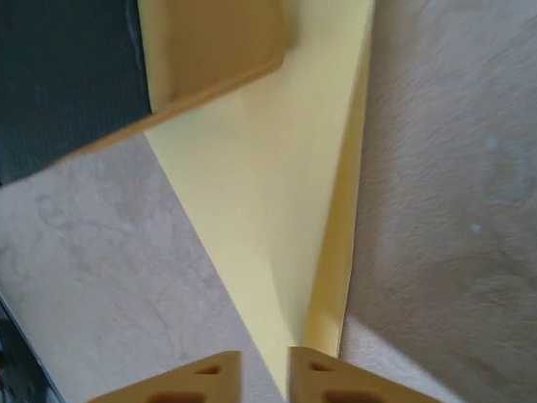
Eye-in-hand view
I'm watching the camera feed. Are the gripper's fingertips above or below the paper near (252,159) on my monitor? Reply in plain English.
In the picture, the gripper's fingertips are below the paper near (252,159).
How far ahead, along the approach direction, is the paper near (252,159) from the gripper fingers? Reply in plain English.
In the pointing direction, the distance still to close between the jaws and the paper near (252,159) is 1.9 in.
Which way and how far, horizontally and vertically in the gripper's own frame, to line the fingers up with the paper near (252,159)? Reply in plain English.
To center the paper near (252,159) on the tool axis, the gripper moves 0.2 in left and 1.5 in up.
